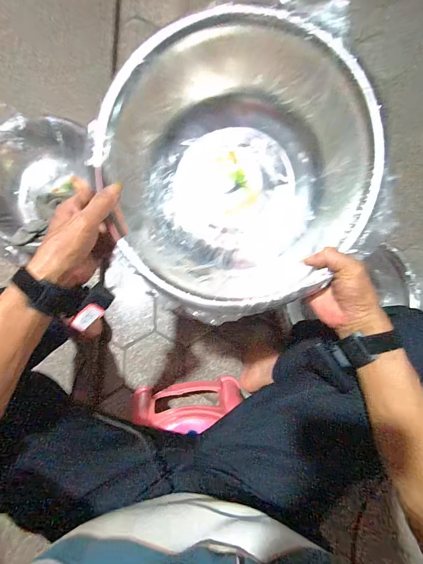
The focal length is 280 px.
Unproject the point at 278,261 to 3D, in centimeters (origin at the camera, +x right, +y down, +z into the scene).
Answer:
(10.0, -3.1, 42.4)

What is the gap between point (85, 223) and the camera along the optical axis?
1.023 feet

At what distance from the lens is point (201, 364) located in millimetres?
808

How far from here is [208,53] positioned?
357 millimetres

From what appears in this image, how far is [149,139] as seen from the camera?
40.5 cm

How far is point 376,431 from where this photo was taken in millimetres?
330

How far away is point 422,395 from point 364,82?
348mm

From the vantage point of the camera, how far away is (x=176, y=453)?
42.1 centimetres

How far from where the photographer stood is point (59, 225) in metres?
0.312

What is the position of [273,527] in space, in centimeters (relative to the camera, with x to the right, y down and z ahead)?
(6.6, 26.0, 28.8)

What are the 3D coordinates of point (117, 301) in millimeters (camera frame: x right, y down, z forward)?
(-278, 59, 808)

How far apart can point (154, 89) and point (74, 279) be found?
26.7 cm

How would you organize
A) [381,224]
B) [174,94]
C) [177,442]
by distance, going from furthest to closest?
[177,442] > [174,94] > [381,224]

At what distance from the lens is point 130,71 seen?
33.4 cm

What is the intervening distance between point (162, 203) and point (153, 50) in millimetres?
185

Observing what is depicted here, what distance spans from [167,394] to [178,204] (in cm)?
48.3

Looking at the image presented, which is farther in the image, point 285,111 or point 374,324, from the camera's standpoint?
point 285,111

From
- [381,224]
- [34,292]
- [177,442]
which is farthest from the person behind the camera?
[177,442]

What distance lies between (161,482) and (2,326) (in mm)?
302

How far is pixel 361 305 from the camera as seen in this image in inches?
12.49

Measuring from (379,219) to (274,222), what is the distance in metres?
0.152

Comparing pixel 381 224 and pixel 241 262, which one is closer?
pixel 381 224

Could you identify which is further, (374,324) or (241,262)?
(241,262)
